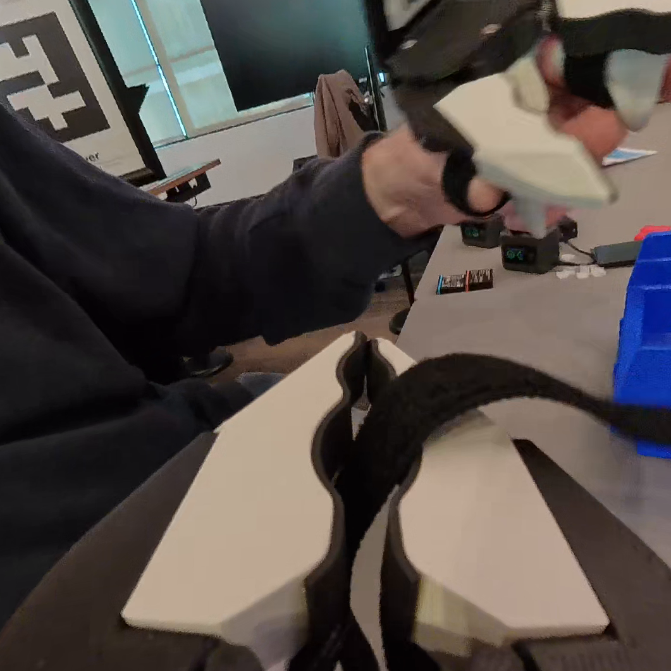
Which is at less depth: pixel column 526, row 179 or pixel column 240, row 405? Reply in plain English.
Pretty sure it's pixel column 526, row 179.
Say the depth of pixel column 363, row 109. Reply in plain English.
I'd say 230.7 centimetres.
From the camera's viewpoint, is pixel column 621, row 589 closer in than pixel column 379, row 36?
yes
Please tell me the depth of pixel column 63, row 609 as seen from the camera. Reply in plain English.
Estimated at 6.3 centimetres.
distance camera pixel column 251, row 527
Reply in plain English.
7.4 centimetres.
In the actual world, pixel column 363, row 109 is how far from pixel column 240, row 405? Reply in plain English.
~208.2 centimetres
